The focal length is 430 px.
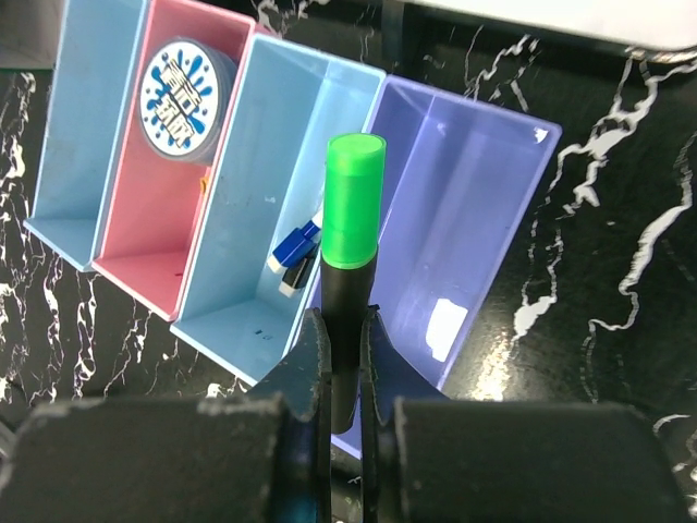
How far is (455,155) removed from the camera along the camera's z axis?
23.8 cm

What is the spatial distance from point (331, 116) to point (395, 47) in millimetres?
58

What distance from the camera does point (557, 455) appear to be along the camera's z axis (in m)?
0.031

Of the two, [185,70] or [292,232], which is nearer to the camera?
[185,70]

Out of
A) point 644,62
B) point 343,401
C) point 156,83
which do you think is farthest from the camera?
point 156,83

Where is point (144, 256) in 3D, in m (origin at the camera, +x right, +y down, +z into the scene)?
(-0.145, -0.007, 0.295)

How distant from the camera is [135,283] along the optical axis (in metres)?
0.261

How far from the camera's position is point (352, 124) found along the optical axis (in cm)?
26.0

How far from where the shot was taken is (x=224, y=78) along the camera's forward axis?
21.5 centimetres

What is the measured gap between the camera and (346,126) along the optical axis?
262mm

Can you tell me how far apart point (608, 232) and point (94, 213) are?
1.157ft

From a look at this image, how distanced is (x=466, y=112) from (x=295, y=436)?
0.167 metres

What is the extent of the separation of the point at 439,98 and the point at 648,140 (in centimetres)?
11.3

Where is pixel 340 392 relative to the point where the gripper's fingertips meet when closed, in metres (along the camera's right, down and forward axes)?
(-0.003, 0.025, 0.001)

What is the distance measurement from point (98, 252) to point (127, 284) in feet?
0.114

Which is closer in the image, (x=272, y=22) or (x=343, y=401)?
(x=343, y=401)

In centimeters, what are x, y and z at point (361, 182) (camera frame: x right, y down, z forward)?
(0.2, -2.1, 10.9)

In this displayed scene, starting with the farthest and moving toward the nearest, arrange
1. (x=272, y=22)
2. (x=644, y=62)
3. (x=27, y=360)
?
(x=27, y=360), (x=272, y=22), (x=644, y=62)

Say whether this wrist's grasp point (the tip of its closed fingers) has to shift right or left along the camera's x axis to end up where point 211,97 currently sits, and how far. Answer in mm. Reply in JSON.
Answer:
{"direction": "left", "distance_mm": 70}

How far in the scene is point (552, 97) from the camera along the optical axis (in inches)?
8.63

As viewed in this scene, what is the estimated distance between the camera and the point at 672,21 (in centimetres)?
17.1

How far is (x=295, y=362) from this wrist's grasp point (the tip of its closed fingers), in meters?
0.052

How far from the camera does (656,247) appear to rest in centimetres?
20.8

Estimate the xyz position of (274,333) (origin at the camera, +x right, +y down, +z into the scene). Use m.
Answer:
(-0.049, 0.043, 0.271)

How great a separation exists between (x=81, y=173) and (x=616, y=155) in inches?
13.60

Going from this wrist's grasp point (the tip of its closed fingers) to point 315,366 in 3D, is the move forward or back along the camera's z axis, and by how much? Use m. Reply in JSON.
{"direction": "back", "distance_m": 0.053}

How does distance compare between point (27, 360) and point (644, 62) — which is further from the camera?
point (27, 360)
